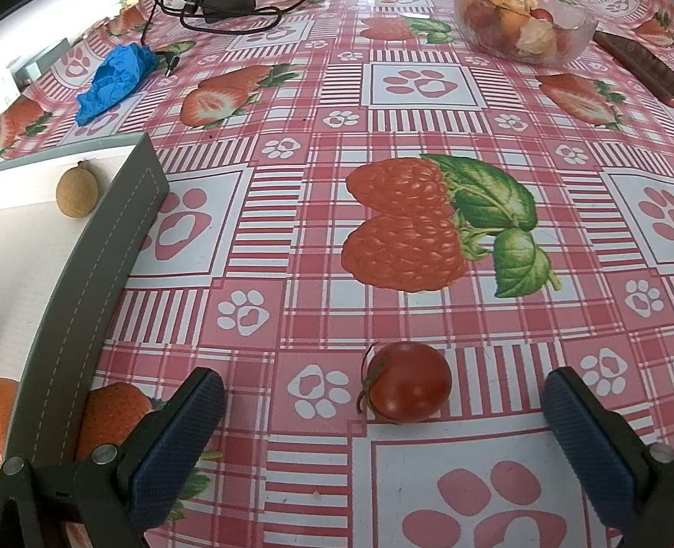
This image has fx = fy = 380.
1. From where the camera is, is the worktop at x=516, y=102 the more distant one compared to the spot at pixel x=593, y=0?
nope
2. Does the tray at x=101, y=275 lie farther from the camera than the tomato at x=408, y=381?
yep
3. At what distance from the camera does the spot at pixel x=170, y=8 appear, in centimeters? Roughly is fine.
Looks like 44 centimeters.
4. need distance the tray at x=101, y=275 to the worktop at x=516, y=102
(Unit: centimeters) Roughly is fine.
roughly 24 centimeters
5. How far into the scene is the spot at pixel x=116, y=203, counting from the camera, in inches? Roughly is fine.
It's 5 inches away.
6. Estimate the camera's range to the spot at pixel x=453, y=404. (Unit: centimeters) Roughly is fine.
Roughly 11 centimeters.
